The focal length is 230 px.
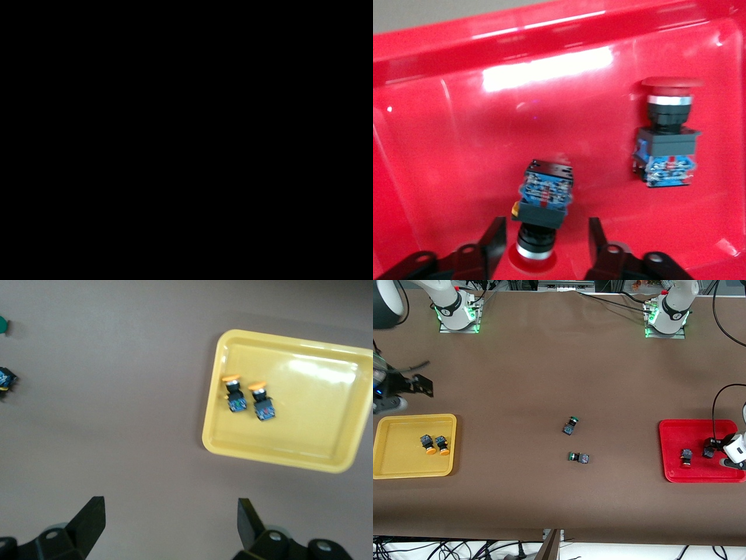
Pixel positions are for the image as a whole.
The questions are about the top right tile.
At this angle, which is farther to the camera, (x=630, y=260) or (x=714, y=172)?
(x=714, y=172)

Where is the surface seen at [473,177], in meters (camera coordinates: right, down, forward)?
(-0.069, 0.028, 0.179)

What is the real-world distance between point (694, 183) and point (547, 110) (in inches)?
5.71

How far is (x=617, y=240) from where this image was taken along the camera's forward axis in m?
0.204

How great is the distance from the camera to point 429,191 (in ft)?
0.584

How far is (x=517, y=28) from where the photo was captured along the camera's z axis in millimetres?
132

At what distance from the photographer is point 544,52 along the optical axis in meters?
0.163

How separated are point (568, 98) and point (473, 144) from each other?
0.082 metres

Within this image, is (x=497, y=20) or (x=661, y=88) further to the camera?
(x=661, y=88)

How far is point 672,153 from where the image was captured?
15.6 cm

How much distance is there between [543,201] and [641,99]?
0.108 meters

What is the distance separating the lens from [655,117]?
0.524ft

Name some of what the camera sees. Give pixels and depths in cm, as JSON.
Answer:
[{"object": "red tray", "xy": [443, 128], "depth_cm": 16.9}]

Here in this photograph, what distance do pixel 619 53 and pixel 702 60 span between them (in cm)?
6.8

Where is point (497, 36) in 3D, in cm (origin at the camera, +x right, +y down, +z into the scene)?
(-3.8, -6.3, 13.4)

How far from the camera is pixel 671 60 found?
174mm

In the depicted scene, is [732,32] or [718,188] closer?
[732,32]

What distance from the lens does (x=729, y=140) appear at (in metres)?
0.193
